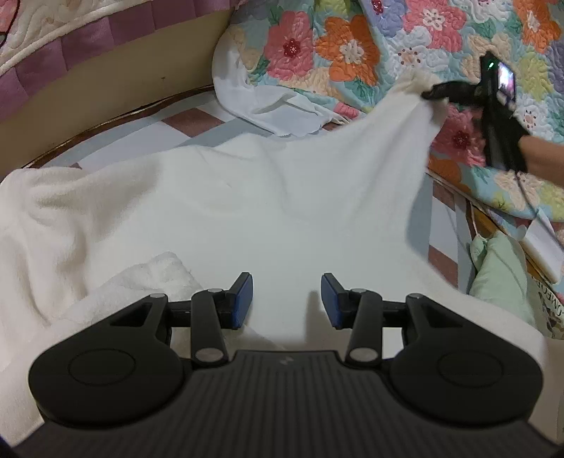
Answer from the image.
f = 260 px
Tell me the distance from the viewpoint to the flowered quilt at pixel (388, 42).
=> The depth is 45.8cm.
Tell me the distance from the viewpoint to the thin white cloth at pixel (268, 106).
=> The depth is 42.3cm.
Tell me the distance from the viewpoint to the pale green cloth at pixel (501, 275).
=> The depth is 25.4cm.
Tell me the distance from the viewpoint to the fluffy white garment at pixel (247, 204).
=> The depth is 24.1cm.
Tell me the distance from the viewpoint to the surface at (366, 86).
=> The depth is 52.3cm.
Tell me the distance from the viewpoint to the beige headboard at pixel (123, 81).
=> The depth is 27.3cm.
